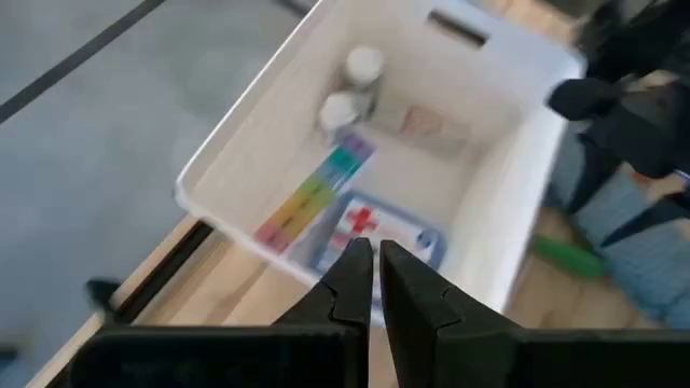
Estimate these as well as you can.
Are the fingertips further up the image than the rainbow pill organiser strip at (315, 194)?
No.

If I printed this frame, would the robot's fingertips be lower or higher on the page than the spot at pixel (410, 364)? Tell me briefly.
In the frame, the robot's fingertips appear higher than the spot at pixel (410, 364).

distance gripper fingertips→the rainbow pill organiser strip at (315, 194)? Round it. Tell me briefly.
0.41 m.

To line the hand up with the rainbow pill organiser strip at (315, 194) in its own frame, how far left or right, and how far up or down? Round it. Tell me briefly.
It's 0.06 m to the left and 0.12 m down.

